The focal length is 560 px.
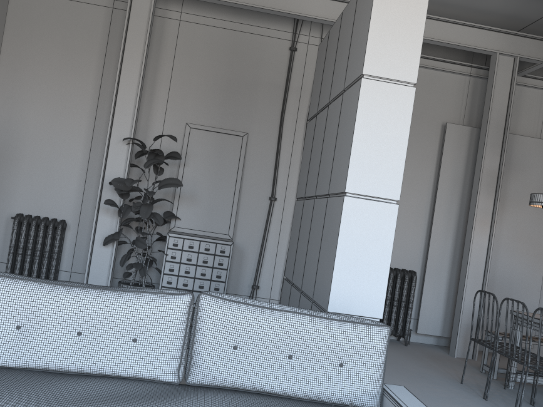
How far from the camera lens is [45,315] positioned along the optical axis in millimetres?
2585

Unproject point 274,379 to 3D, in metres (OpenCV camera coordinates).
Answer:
(0.01, 0.86, 2.71)

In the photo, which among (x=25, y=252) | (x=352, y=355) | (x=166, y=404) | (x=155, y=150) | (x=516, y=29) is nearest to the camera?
(x=166, y=404)

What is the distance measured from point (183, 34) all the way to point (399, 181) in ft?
14.7

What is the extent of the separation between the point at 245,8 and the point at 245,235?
2.86 meters

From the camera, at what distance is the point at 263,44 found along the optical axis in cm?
739

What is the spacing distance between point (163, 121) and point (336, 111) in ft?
11.0

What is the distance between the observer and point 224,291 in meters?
6.62

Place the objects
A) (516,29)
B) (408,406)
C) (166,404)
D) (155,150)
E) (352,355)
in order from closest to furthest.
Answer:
(166,404) < (408,406) < (352,355) < (155,150) < (516,29)

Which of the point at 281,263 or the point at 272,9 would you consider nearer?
the point at 272,9

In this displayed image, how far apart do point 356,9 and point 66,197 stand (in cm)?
451

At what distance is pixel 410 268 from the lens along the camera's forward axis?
299 inches

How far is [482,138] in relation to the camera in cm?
709

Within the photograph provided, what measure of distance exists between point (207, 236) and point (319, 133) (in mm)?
2660

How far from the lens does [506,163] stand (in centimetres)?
760

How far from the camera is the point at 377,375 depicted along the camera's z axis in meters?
2.80

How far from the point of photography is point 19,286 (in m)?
2.61

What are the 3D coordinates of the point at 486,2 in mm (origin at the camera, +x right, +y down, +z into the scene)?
(2578, -2417, 6726)

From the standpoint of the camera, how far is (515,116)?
7807 millimetres

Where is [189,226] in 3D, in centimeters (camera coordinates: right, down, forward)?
(-105, 29, 711)

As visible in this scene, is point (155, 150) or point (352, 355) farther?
point (155, 150)

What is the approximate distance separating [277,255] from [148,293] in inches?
186

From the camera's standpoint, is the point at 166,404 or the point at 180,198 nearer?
the point at 166,404
